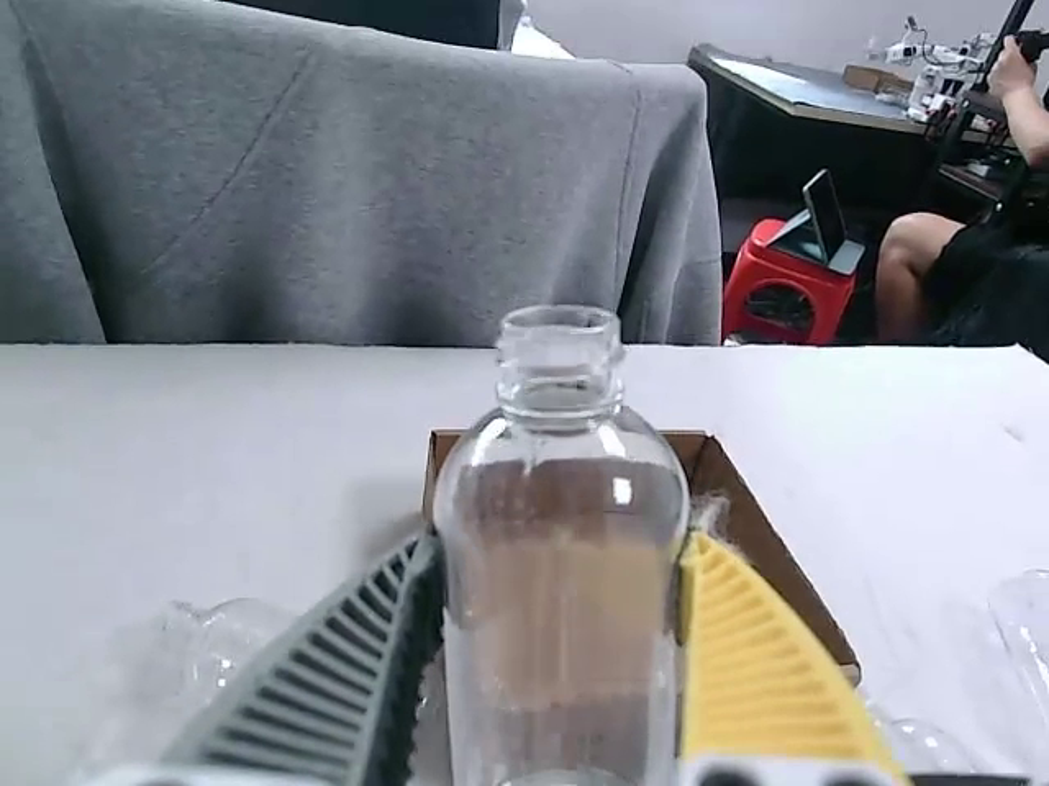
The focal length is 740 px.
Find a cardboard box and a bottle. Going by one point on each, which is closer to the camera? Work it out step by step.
Cardboard box: pixel (708, 467), depth ≈ 35.7 cm
Bottle: pixel (563, 498), depth ≈ 10.9 cm
Compare the depths: 10.9 < 35.7
Closer: bottle
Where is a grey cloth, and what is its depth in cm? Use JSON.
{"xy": [227, 172], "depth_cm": 44.7}
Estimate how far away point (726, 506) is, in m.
0.339
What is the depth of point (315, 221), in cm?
47.0
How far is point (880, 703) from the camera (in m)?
0.320
